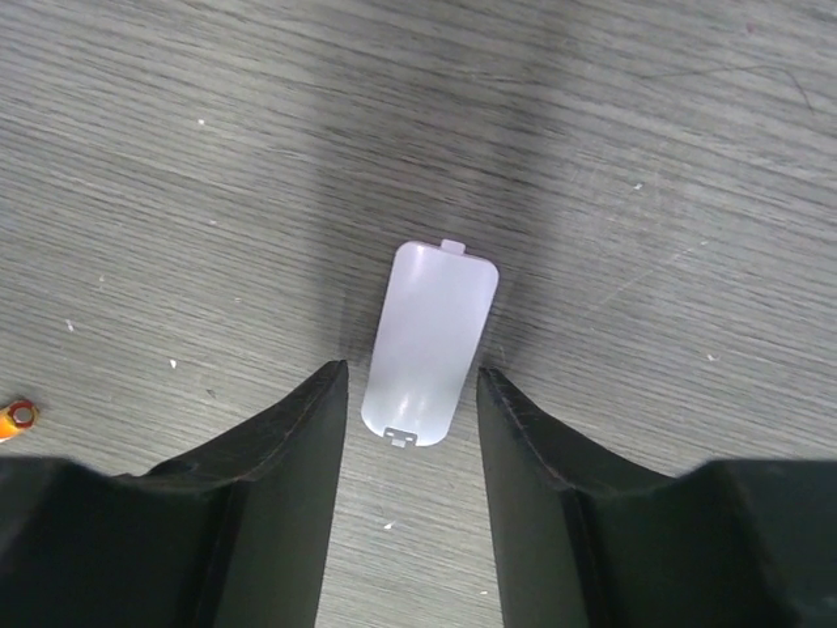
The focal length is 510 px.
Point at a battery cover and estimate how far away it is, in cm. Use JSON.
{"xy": [433, 327], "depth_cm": 14.0}
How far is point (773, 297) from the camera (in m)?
0.127
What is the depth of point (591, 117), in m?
0.113
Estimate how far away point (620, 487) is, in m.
0.065
